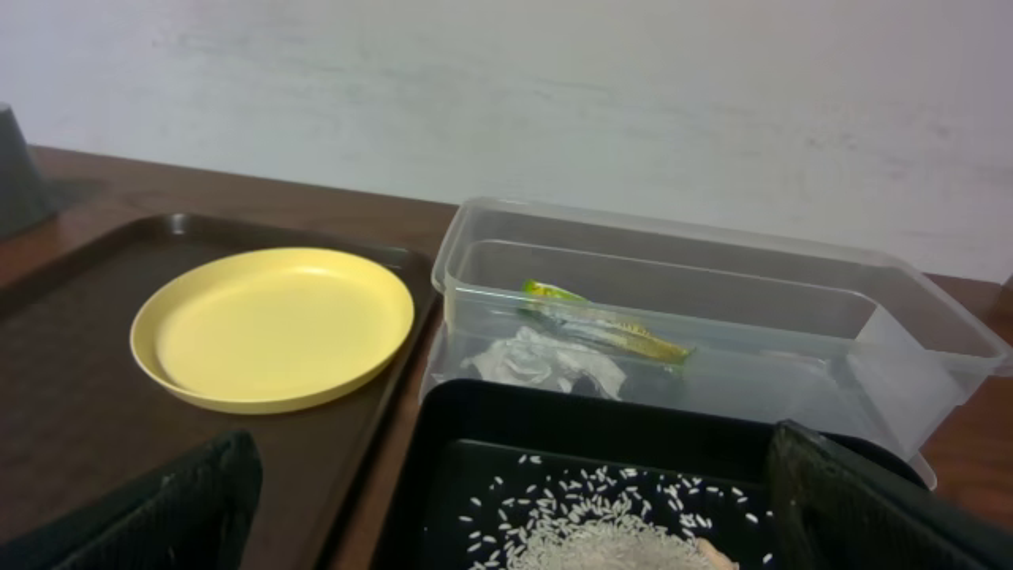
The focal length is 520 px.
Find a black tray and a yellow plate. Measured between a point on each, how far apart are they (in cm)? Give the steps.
Black tray: pixel (491, 421), depth ≈ 30.5 cm
Yellow plate: pixel (276, 326), depth ≈ 37.8 cm
Difference across the image ≈ 16.8 cm
Depth difference = 37.8 - 30.5 = 7.3 cm
Total distance = √(difference across the image² + depth difference²) = √(16.8² + 7.3²) = 18.3 cm
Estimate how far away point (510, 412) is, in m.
0.300
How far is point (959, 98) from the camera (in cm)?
49.9
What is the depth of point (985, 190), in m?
0.539
